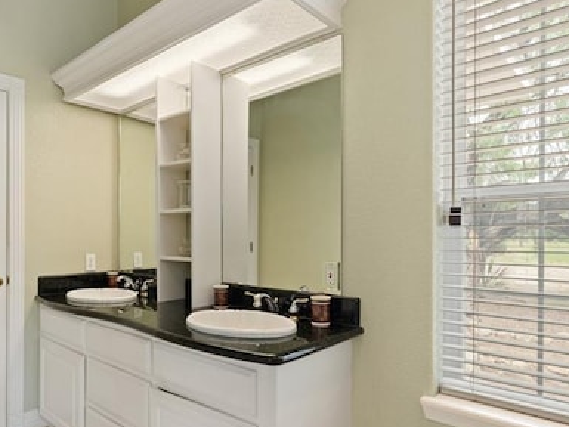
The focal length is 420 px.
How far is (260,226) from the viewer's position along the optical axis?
208 centimetres

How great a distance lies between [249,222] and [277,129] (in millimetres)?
480

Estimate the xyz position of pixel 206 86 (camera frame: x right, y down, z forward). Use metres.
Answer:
(-0.42, -0.66, 2.15)

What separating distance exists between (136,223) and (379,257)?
166 centimetres

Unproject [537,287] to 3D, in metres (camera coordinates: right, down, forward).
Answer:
(0.81, 0.25, 1.48)

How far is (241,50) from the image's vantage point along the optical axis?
6.63 feet

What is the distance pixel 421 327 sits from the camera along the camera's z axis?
161 centimetres

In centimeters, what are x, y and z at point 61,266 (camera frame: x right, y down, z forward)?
(-147, 35, 255)

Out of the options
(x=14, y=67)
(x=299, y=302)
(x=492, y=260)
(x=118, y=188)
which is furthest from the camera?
(x=118, y=188)

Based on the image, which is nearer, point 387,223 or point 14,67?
point 387,223

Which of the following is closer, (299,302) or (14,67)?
(299,302)

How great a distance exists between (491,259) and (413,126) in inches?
21.8

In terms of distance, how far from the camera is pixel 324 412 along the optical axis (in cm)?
156

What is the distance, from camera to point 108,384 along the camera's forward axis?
5.98 ft

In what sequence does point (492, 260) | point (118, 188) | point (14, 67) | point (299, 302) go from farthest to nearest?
point (118, 188) → point (14, 67) → point (299, 302) → point (492, 260)

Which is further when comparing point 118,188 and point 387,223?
point 118,188

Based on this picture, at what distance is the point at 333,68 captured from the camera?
1.90 meters

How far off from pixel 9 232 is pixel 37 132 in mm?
654

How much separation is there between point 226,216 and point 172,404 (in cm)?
98

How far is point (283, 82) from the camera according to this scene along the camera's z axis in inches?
81.7

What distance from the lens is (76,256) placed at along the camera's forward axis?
104 inches

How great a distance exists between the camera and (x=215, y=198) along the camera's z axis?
2.18 meters

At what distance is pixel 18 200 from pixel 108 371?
1247 mm
